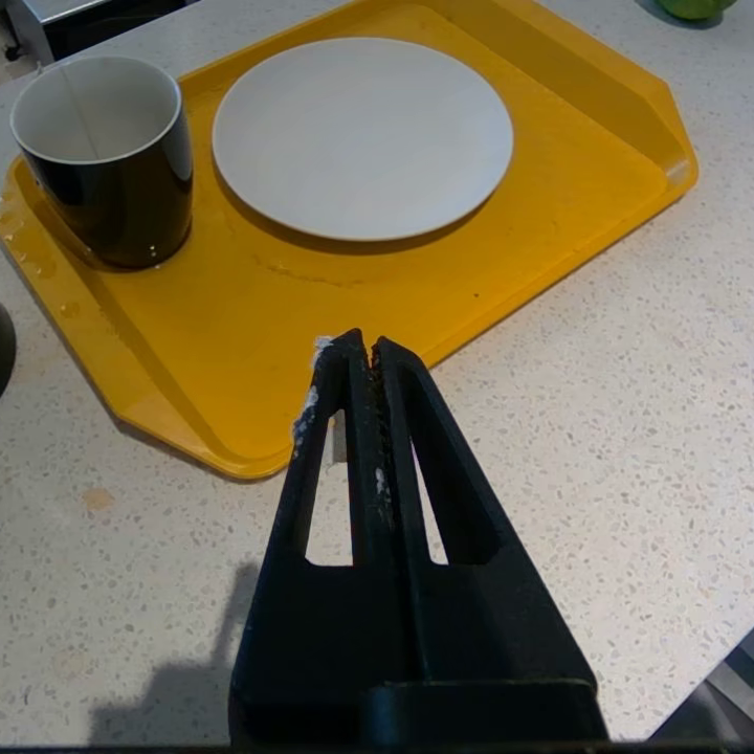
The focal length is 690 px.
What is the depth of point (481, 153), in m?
0.475
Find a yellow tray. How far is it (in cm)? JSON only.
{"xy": [191, 333], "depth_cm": 41.7}
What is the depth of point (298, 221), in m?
0.447
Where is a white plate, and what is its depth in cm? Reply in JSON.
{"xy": [362, 132], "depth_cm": 49.2}
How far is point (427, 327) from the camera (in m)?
0.418
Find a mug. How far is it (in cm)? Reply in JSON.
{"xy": [97, 113], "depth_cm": 41.2}
